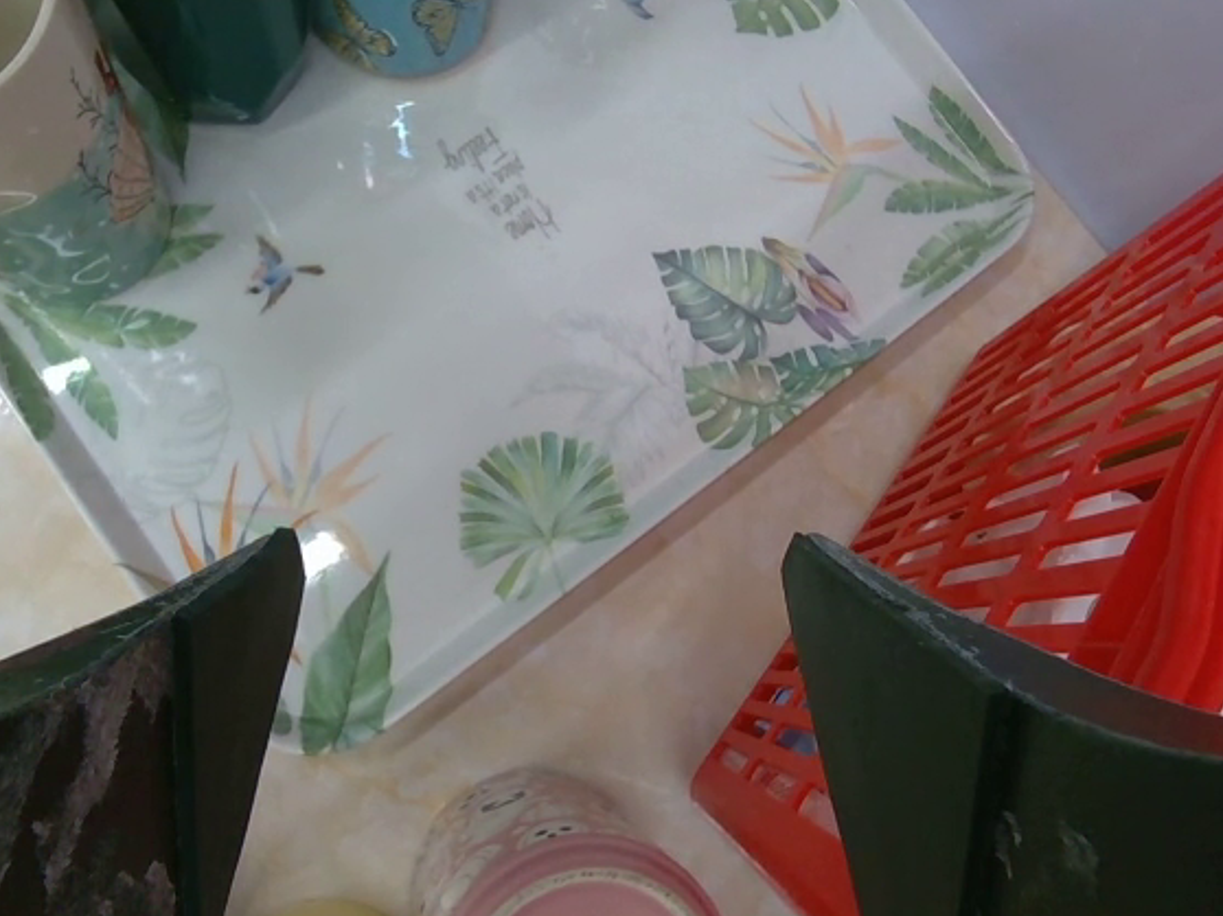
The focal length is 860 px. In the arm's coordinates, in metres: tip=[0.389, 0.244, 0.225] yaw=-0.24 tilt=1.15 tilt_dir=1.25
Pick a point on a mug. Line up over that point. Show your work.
Mug: pixel (7, 158)
Spot straight below the gripper: (447, 622)
Error right in the image ≈ -0.136 m
Error up in the image ≈ 0.116 m
Image right, in the arm's axes = (cos(yaw), sin(yaw)) = (cos(-0.24), sin(-0.24)) = (0.971, -0.238)
Image up, in the arm's axes = (-sin(yaw), cos(yaw)) = (0.238, 0.971)
Move = error right × image right + error up × image up = -0.136 × (0.971, -0.238) + 0.116 × (0.238, 0.971) = (-0.104, 0.145) m
Target = tip + move = (0.389, 0.244) + (-0.104, 0.145) = (0.285, 0.389) m
Distance to move = √((-0.104)² + 0.145²) = 0.178 m
Lined up before moving (within 0.02 m)? 0.178 ≥ 0.02, so no
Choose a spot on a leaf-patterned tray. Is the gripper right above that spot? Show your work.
Leaf-patterned tray: pixel (557, 272)
Spot straight below the gripper: (447, 622)
Error right in the image ≈ 0.040 m
Error up in the image ≈ 0.151 m
Image right, in the arm's axes = (cos(yaw), sin(yaw)) = (cos(-0.24), sin(-0.24)) = (0.971, -0.238)
Image up, in the arm's axes = (-sin(yaw), cos(yaw)) = (0.238, 0.971)
Move = error right × image right + error up × image up = 0.040 × (0.971, -0.238) + 0.151 × (0.238, 0.971) = (0.075, 0.137) m
Target = tip + move = (0.389, 0.244) + (0.075, 0.137) = (0.464, 0.381) m
Distance to move = √(0.075² + 0.137²) = 0.156 m
Lined up (within 0.02 m)? 0.156 ≥ 0.02, so no
